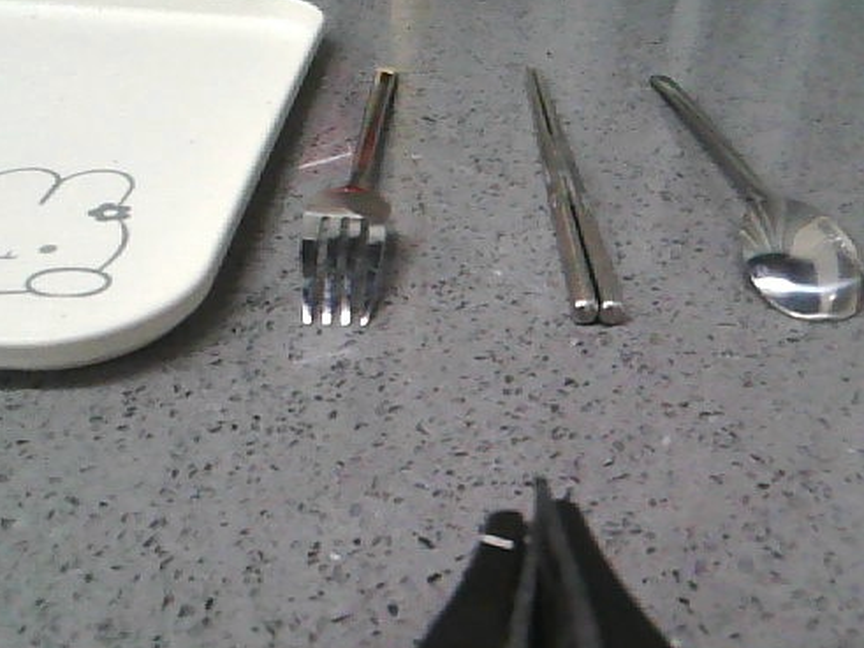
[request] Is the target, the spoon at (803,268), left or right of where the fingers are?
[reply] right
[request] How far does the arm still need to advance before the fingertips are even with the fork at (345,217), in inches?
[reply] ~5.5 in
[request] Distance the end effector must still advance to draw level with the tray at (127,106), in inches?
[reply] ~9.0 in
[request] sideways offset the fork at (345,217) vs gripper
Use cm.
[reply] left by 5.3 cm
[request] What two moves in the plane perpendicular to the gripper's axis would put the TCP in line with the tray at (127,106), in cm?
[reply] left by 14.9 cm / up by 3.8 cm
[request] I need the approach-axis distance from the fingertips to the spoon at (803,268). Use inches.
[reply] ~5.6 in
